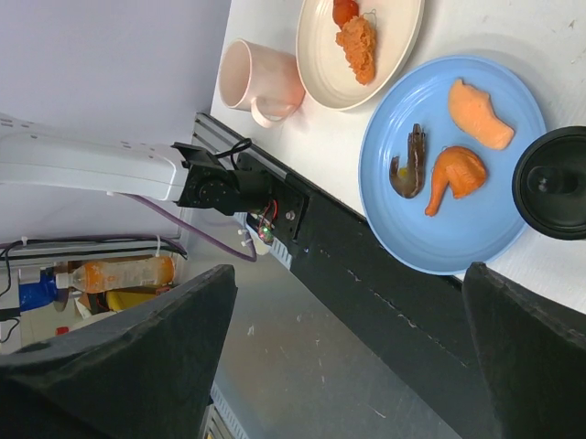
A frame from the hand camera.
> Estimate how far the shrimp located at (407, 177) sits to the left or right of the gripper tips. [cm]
5.7 centimetres right to line up with the shrimp located at (407, 177).
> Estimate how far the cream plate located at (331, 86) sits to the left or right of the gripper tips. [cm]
2.6 centimetres left to line up with the cream plate located at (331, 86).
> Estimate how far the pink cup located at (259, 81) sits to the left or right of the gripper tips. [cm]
11.6 centimetres left to line up with the pink cup located at (259, 81).
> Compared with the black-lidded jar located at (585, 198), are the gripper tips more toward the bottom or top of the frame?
The gripper tips are nearer the bottom of the frame than the black-lidded jar located at (585, 198).
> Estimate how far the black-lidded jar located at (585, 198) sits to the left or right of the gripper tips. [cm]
12.1 centimetres right to line up with the black-lidded jar located at (585, 198).
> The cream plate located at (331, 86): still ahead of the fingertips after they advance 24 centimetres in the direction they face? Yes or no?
yes
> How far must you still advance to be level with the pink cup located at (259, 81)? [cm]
Around 36.7 centimetres forward.
